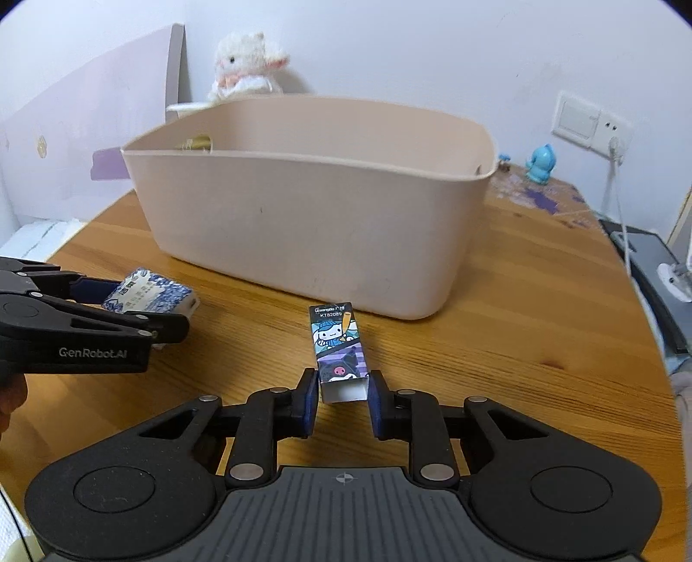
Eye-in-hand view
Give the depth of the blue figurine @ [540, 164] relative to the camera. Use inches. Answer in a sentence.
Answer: Seen from the camera, the blue figurine @ [540, 164] lies at a depth of 17.3 inches.
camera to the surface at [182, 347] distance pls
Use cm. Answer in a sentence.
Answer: From the viewpoint of this photo, the surface at [182, 347] is 21.1 centimetres away.
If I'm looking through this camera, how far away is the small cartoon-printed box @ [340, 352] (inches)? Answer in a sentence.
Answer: Seen from the camera, the small cartoon-printed box @ [340, 352] lies at a depth of 5.8 inches.
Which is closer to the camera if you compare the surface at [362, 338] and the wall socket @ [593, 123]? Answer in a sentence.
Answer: From the camera's viewpoint, the closer of the surface at [362, 338] and the wall socket @ [593, 123] is the surface at [362, 338].
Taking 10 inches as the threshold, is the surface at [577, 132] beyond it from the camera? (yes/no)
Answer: yes
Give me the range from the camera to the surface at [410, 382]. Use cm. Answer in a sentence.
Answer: The depth of the surface at [410, 382] is 19.9 centimetres.
